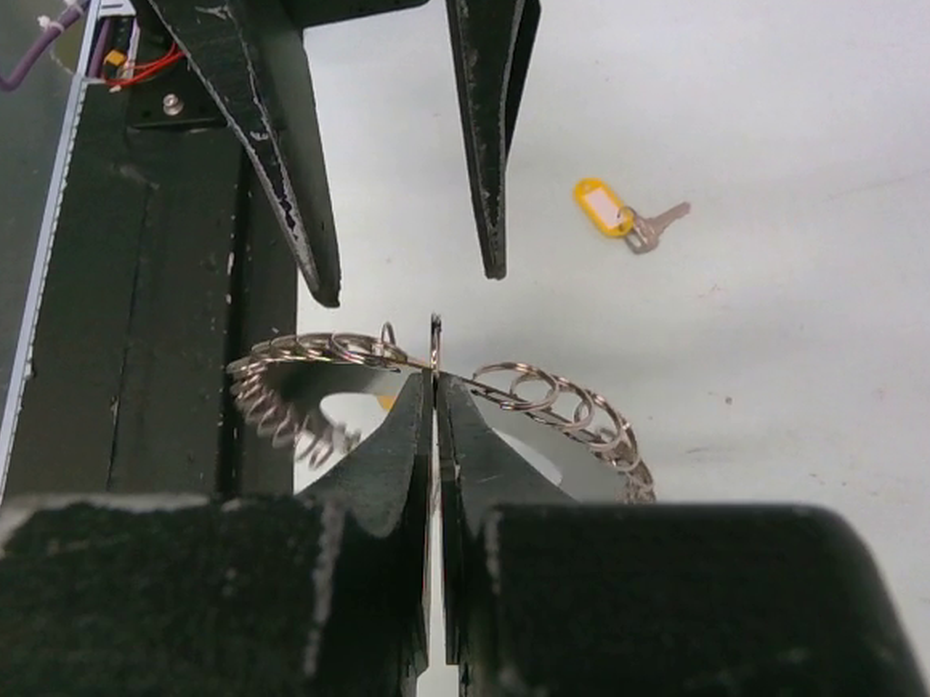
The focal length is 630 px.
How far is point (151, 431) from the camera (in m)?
0.353
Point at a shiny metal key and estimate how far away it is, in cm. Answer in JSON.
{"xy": [643, 239], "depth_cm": 39.2}
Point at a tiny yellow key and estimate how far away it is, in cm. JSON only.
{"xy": [603, 207], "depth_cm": 39.9}
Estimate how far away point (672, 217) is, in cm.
40.0
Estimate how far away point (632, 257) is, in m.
0.391
